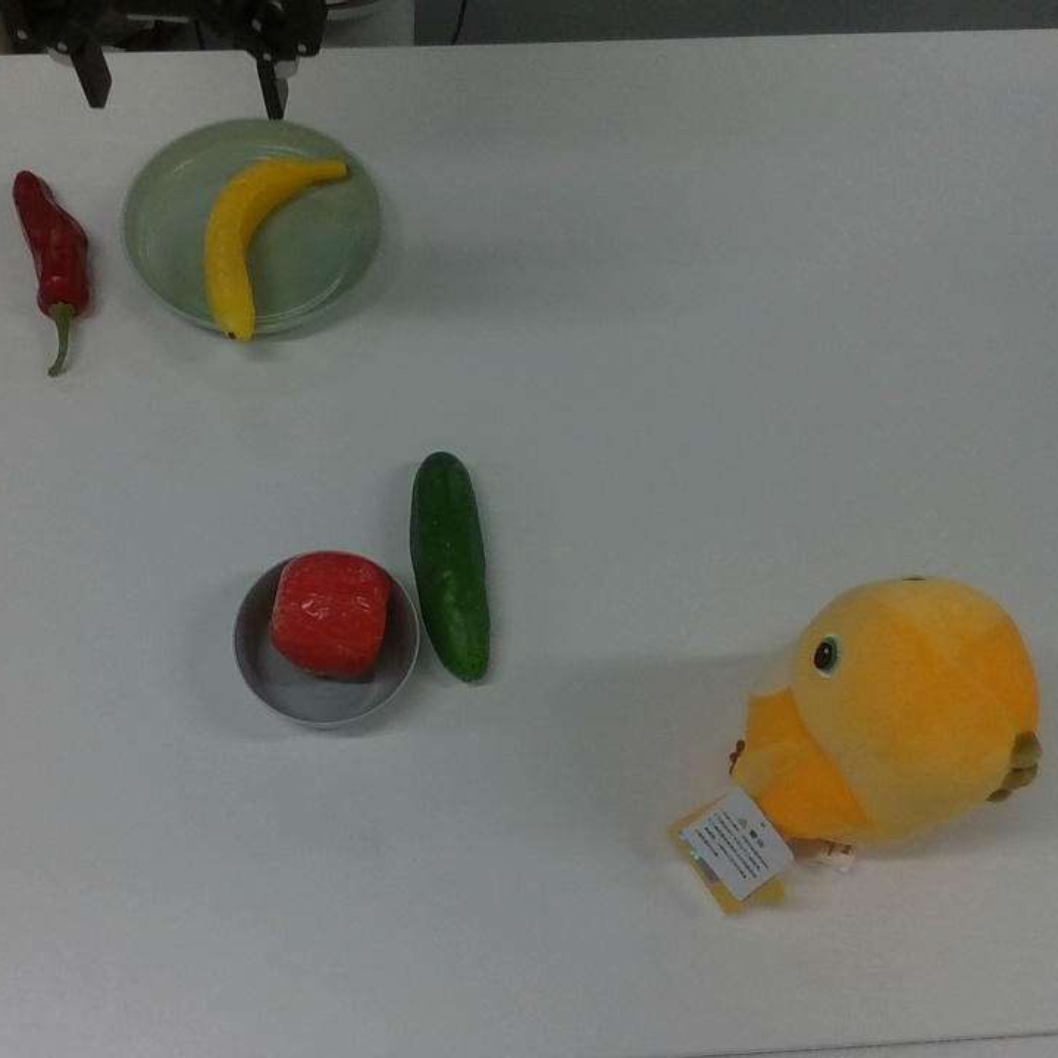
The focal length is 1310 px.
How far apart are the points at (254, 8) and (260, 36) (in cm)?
1.8
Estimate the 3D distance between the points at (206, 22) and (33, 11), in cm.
8.9
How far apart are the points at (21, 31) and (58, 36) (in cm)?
1.7
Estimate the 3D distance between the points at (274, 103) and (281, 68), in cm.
2.1
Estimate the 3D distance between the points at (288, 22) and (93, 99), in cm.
12.4
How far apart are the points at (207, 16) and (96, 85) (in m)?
0.092
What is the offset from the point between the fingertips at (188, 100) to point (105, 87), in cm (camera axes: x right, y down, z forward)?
-4.3, -0.7, 0.1
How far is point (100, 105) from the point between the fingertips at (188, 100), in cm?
4.4
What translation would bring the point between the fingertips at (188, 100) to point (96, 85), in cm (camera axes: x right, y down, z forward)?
-4.4, -0.4, -1.1
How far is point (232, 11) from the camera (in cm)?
60.5
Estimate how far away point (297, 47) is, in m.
0.611
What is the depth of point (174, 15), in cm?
60.6
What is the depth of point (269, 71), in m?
0.630
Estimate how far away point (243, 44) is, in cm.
61.4
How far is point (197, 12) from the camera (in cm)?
59.4
